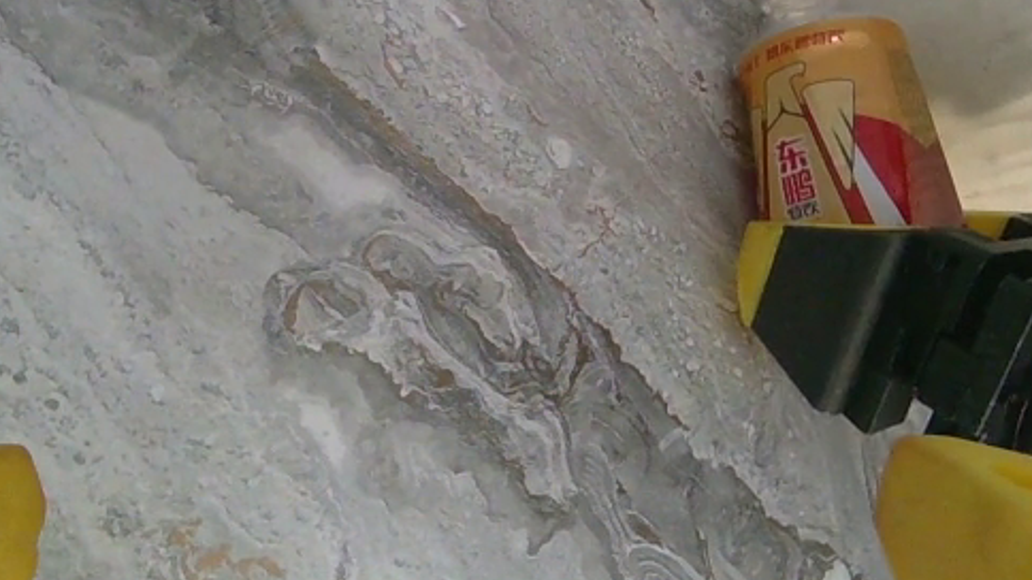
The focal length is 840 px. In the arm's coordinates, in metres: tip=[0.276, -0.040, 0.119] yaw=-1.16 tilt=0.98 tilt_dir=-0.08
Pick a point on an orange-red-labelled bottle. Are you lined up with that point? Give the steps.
Orange-red-labelled bottle: at (847, 146)
Going straight down, the gripper lands at: (165, 492)
Gap right in the image ≈ 0.196 m
Gap up in the image ≈ 0.109 m
Image right, in the arm's axes = (cos(yaw), sin(yaw)) = (cos(-1.16), sin(-1.16)) = (0.399, -0.917)
Image up, in the arm's axes = (-sin(yaw), cos(yaw)) = (0.917, 0.399)
Move = gap right × image right + gap up × image up = 0.196 × (0.399, -0.917) + 0.109 × (0.917, 0.399) = (0.178, -0.136) m
Goal = tip + move = (0.276, -0.040) + (0.178, -0.136) = (0.454, -0.176) m
Length of the move = √(0.178² + (-0.136)²) = 0.224 m
Lined up (within 0.02 m)? 0.224 ≥ 0.02, so no
